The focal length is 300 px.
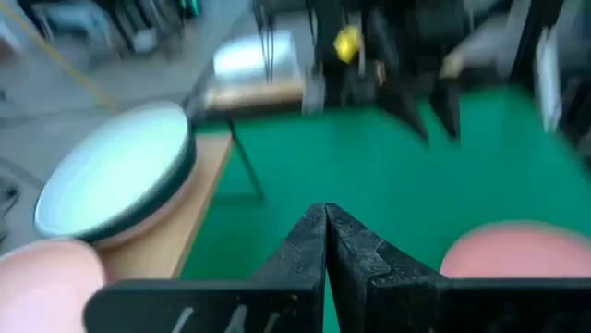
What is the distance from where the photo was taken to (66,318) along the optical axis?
0.244 meters

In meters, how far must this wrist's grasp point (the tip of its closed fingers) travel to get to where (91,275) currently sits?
0.246

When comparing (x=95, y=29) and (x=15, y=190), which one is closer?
(x=15, y=190)

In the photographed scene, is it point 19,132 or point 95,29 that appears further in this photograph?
point 95,29

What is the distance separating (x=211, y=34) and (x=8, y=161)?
7.810 ft

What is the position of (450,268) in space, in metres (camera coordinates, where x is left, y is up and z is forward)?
(-0.186, -0.122, 0.363)

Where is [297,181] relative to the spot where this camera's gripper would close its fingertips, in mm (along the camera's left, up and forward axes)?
(10, -3, 429)

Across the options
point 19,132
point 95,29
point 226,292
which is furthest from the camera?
point 95,29

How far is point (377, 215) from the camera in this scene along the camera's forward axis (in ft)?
1.488

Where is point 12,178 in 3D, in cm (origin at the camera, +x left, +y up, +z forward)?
(223.1, -6.8, 231.0)

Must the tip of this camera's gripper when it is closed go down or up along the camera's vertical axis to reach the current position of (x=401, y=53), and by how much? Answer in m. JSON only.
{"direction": "up", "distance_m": 0.157}

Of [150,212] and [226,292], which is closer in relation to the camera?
[226,292]

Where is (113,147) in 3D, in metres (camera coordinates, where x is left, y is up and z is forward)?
(0.237, 0.028, 0.380)

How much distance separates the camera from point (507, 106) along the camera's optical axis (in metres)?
0.552

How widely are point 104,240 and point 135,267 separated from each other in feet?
0.134

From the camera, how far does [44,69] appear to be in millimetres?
4029

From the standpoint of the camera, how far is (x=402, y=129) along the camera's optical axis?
57.2cm

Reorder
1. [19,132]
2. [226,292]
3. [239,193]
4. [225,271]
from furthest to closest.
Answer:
[19,132] → [239,193] → [225,271] → [226,292]

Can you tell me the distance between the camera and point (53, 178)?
0.362m

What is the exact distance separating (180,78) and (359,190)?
9.578ft

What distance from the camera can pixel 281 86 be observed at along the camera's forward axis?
77.0cm

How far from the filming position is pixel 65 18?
3.335m

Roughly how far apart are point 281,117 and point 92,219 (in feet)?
1.500

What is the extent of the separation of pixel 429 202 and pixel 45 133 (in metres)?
3.430

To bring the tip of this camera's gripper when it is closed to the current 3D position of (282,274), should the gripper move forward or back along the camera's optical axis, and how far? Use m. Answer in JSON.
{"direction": "back", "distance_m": 0.050}

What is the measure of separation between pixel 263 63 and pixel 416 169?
1.098 meters

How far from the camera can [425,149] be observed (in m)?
0.524
